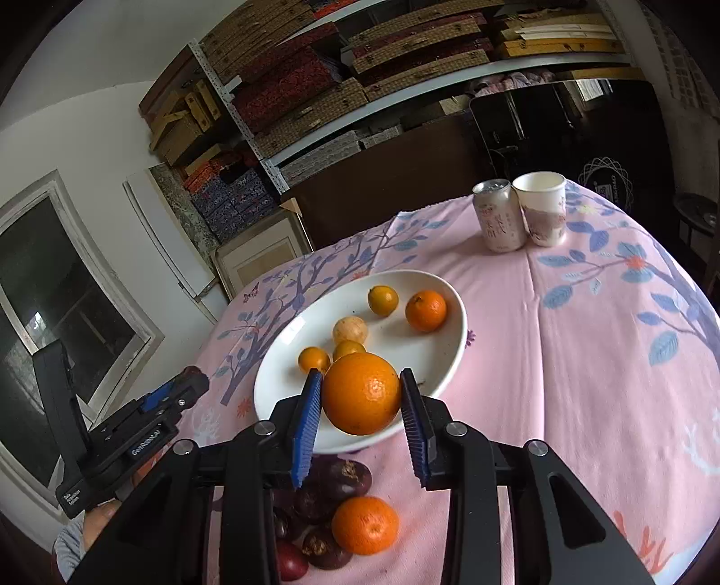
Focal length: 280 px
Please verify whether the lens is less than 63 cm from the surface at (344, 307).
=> Yes
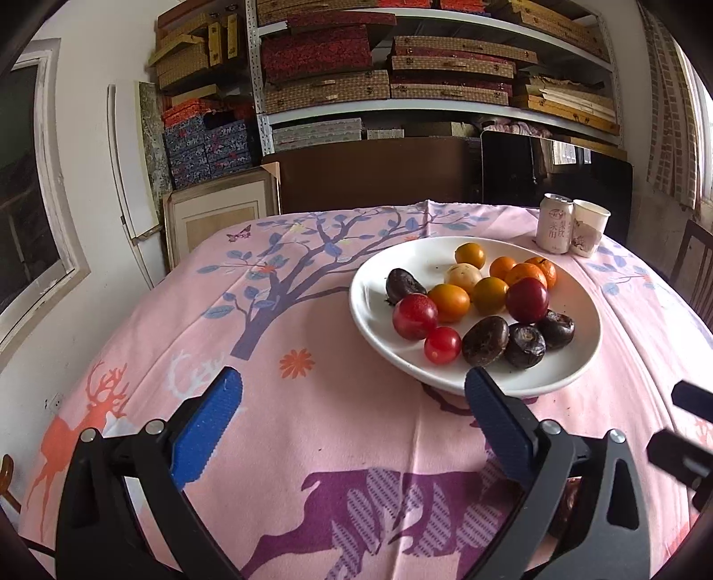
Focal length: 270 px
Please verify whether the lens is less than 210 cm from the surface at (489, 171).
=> Yes
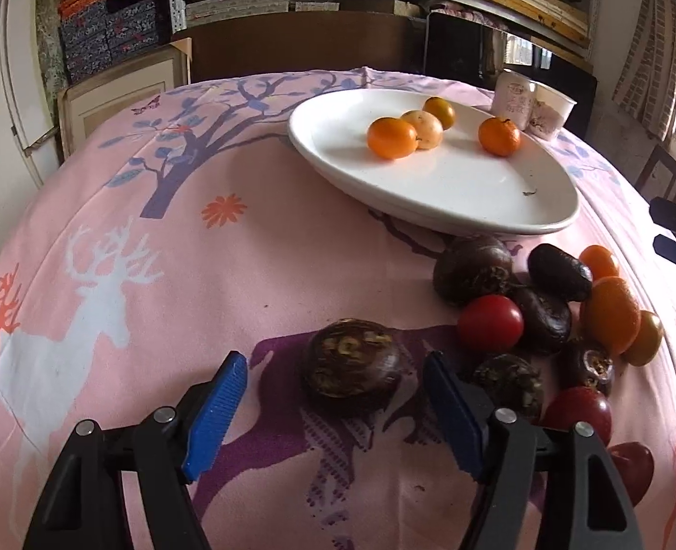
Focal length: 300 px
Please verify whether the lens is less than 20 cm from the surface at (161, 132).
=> No
